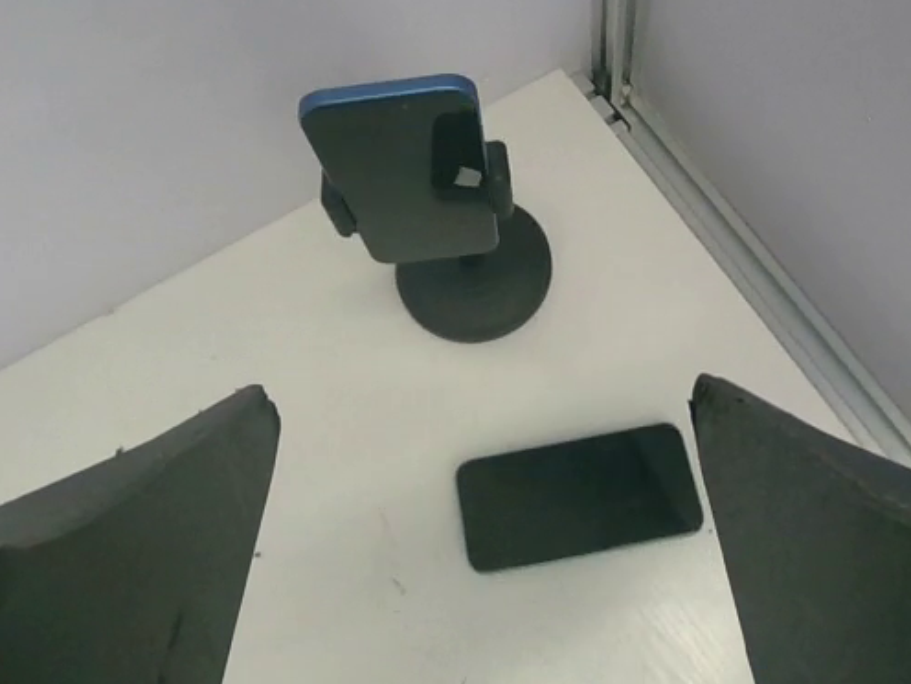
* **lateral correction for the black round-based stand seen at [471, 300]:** 12 millimeters to the left.
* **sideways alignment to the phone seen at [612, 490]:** 77 millimeters to the right.
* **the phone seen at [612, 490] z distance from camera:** 443 millimeters.
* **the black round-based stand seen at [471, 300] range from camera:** 494 millimeters.
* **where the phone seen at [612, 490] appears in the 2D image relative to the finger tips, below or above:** Below.
